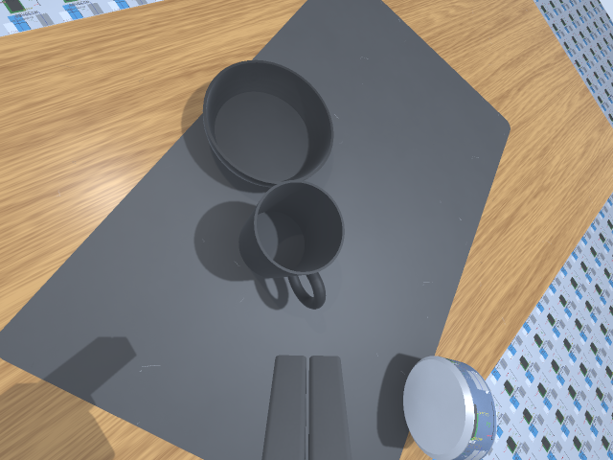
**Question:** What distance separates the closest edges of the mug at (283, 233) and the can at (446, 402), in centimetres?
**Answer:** 13.3 cm.

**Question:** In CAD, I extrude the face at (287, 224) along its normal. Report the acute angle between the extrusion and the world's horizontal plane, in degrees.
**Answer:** 90°.

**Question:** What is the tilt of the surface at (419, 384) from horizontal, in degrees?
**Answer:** 90°.

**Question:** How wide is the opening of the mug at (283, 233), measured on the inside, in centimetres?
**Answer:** 7.0 cm.

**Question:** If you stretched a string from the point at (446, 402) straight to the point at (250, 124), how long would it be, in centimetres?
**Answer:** 32.1 cm.

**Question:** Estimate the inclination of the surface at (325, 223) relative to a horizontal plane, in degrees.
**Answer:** 88°.

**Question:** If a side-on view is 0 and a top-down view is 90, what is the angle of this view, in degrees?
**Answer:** 65°.

